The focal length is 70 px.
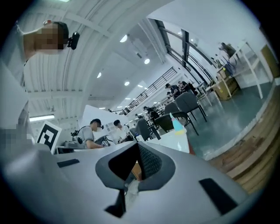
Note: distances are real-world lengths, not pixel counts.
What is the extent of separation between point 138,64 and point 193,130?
6.36 metres

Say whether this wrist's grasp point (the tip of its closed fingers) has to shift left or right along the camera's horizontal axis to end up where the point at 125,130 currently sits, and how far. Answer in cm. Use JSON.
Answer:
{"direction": "left", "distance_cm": 41.4}

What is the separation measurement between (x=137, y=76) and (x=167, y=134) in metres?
6.90

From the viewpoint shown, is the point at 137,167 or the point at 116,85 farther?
the point at 116,85

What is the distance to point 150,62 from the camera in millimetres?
5459

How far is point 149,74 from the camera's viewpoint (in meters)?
6.15

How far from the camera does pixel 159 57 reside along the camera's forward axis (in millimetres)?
4647

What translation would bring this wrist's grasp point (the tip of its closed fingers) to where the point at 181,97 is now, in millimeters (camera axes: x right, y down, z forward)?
(895, -336, 1139)

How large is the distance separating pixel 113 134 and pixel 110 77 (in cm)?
471.7

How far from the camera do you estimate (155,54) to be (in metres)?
4.67

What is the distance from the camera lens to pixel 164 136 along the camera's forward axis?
69.4 cm

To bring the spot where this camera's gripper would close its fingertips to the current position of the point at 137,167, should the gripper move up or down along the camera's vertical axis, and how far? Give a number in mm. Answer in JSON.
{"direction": "down", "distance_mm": 471}

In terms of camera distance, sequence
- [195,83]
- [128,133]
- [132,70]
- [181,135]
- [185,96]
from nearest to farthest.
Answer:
[181,135] < [185,96] < [128,133] < [195,83] < [132,70]

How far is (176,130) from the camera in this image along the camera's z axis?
0.57 meters

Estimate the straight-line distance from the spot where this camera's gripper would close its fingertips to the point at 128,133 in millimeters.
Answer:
1947

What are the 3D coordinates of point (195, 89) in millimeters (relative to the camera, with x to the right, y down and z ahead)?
(3975, -1498, 3704)

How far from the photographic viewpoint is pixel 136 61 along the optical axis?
15.918 feet

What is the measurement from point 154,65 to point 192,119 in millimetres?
6261

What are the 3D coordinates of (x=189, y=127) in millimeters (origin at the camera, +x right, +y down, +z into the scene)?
(1272, 400, 1395)

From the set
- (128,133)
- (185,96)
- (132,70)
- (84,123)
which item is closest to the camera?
(185,96)

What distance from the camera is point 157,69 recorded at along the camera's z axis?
572.5 centimetres

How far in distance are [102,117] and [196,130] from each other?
4.71 metres

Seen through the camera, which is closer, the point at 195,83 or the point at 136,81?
the point at 195,83

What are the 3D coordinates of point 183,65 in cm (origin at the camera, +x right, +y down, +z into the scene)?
(311.1, -316.1, 349.5)

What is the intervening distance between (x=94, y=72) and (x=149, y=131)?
193.3 cm

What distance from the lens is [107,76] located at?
4953 millimetres

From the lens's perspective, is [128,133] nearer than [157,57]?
Yes
